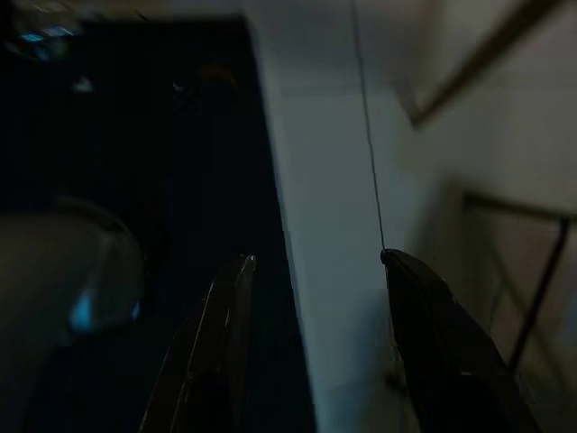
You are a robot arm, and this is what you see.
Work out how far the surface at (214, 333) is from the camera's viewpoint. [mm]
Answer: Depth: 75 millimeters.
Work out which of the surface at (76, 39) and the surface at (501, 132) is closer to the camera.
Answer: The closer one is the surface at (76, 39).
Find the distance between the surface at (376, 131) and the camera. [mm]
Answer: Depth: 798 millimeters.
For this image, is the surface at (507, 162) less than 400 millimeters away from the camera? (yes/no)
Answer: no
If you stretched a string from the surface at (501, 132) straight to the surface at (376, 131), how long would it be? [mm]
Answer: ~277 millimeters
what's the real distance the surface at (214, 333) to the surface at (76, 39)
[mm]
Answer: Roughly 713 millimeters in a straight line.
